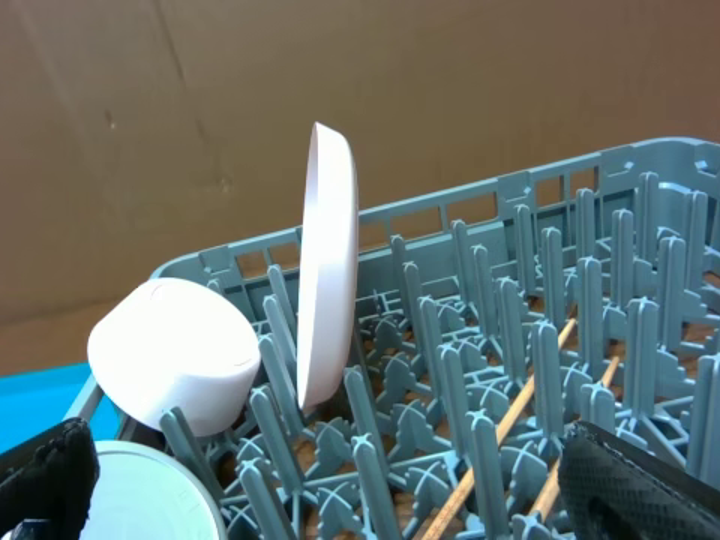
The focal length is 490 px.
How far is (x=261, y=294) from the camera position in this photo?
18.99 inches

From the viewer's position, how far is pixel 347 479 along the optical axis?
0.983ft

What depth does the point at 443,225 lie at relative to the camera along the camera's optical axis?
45.9 centimetres

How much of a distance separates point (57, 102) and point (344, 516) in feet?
1.792

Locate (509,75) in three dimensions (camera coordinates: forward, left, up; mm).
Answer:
(552, -165, 217)

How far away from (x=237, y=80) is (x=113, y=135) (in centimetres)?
16.6

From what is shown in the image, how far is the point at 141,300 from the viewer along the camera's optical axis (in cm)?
32.8

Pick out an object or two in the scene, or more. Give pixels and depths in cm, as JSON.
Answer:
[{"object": "plate", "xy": [330, 270], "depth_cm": 24.1}]

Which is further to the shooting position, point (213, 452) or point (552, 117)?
point (552, 117)

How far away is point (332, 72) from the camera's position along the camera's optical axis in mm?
541

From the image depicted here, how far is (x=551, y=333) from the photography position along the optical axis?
0.265m

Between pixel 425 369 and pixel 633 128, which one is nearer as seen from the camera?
pixel 425 369

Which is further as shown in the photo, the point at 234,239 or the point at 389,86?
the point at 234,239

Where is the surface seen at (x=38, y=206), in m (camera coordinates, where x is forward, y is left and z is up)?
(0.592, 0.412, 0.082)

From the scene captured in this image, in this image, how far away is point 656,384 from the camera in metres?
0.308

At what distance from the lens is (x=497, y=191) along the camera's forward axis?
44.9 cm

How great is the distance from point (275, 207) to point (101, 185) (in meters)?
0.219

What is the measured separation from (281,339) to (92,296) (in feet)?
1.390
